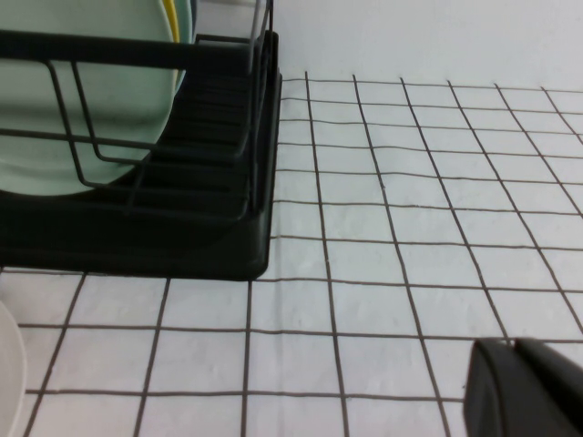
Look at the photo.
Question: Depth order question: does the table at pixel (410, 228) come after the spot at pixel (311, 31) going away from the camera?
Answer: no

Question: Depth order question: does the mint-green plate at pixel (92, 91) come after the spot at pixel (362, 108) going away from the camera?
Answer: no

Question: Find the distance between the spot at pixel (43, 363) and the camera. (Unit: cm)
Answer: 30.9 cm

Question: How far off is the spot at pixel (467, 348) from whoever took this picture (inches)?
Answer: 13.9 in

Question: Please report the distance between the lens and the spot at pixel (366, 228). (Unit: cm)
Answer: 41.6 cm

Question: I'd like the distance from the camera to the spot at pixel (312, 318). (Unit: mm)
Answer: 347 mm

